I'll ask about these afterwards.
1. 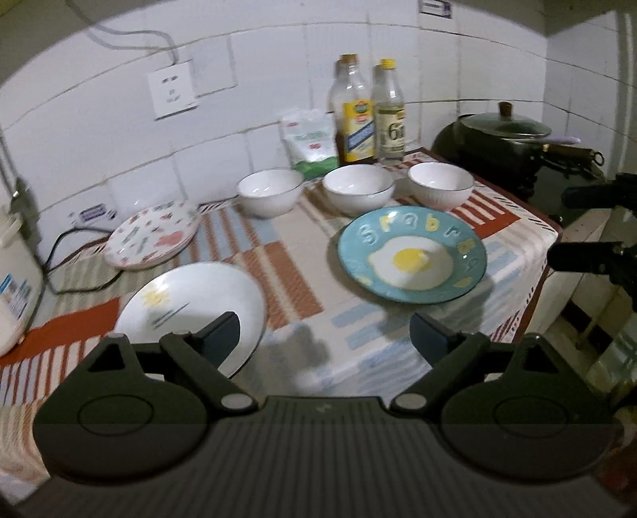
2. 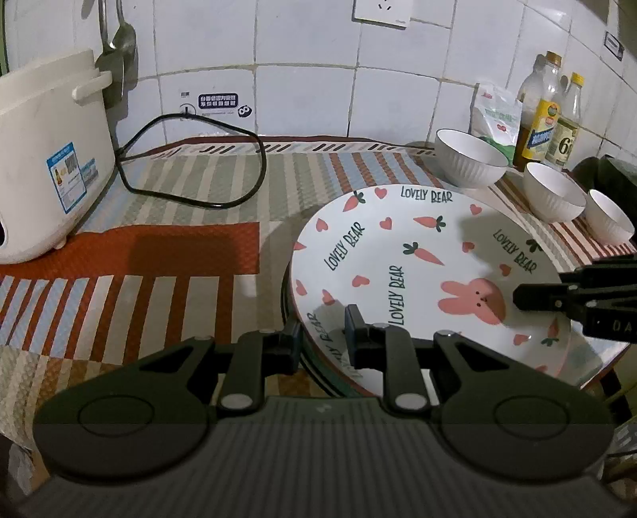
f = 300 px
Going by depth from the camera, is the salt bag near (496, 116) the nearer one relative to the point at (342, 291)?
No
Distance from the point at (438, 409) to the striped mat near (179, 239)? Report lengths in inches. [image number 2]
11 in
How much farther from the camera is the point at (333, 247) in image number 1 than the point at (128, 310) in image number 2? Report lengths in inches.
9 in
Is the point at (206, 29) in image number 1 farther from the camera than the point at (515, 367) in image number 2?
Yes
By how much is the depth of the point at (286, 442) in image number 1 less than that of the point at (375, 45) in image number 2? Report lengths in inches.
13 in
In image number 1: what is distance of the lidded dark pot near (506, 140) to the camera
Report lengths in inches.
21 in
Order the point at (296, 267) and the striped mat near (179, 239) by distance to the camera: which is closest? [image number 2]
The point at (296, 267)
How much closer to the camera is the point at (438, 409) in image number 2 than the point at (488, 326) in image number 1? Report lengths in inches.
15 in
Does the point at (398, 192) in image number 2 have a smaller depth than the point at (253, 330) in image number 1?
Yes
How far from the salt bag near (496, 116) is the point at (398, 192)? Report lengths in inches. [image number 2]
15 in
